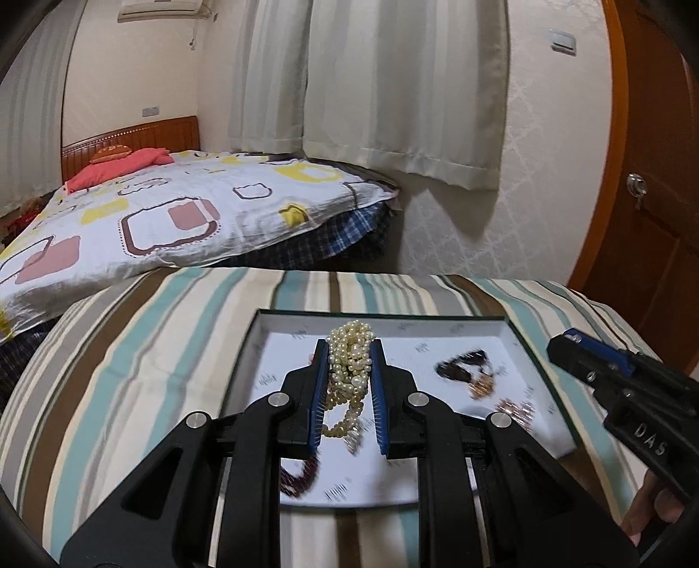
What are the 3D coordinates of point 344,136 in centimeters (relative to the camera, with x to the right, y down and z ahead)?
(-2.1, -57.2, 94.8)

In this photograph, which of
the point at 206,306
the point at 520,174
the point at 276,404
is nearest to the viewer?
the point at 276,404

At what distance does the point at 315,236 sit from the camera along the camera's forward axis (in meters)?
0.816

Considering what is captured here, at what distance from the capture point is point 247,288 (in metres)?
0.394

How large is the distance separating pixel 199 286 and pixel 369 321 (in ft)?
0.907

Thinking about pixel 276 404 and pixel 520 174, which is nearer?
pixel 276 404

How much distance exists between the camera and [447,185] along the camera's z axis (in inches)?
33.97

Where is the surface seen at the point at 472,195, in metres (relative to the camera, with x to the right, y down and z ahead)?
(0.421, -0.295, 0.818)

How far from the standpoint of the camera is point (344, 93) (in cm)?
85.2

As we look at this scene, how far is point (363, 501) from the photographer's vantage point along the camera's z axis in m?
0.158

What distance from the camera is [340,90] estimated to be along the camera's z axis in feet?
2.810

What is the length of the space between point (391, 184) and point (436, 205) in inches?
7.51

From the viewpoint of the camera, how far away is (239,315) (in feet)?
1.100

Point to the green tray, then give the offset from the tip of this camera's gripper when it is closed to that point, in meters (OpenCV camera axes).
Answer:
(486, 336), offset (0.192, 0.041, 0.206)

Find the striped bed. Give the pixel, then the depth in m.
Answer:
(153,349), 0.258 m

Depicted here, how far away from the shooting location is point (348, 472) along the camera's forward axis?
18.1 cm

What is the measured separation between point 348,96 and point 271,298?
869 millimetres

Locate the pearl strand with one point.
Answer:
(349, 372)

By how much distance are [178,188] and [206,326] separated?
69.3 centimetres
